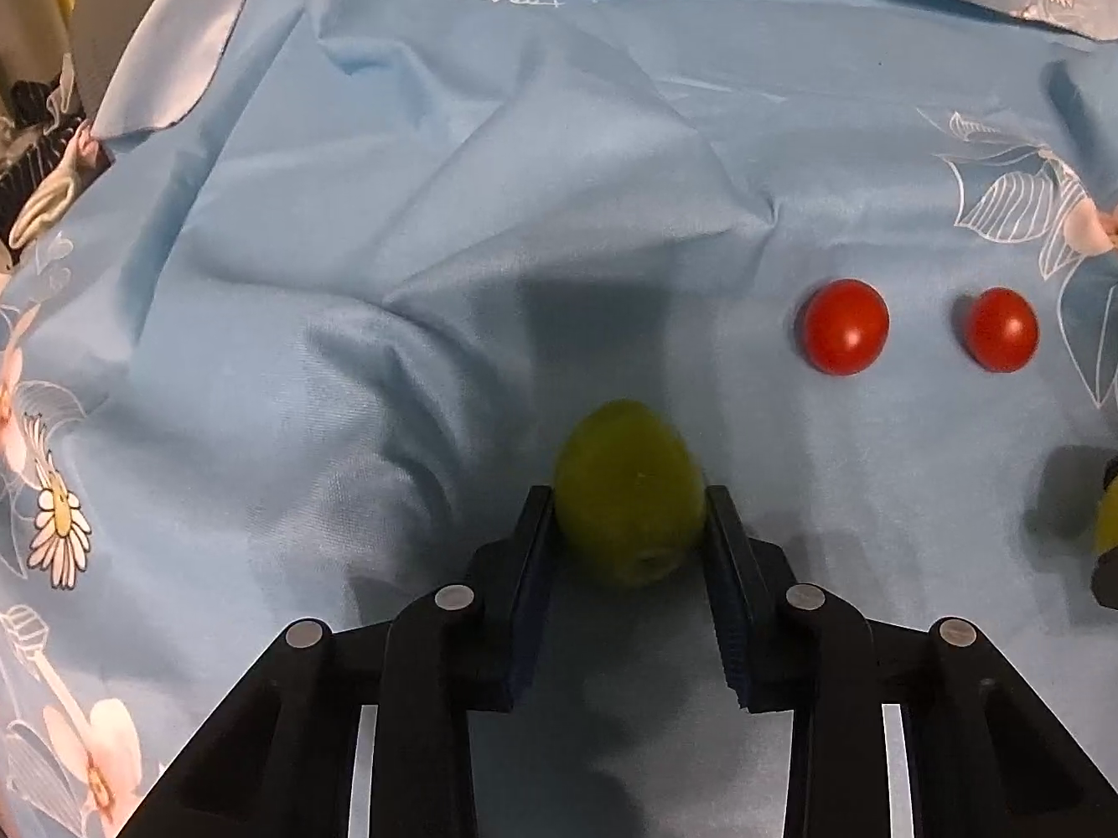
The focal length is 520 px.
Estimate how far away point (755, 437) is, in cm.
13.6
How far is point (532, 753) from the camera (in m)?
0.092
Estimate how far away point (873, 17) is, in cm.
30.9
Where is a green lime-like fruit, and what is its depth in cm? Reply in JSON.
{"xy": [626, 494], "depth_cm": 9.7}
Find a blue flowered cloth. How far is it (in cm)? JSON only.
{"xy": [467, 171], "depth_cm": 15.2}
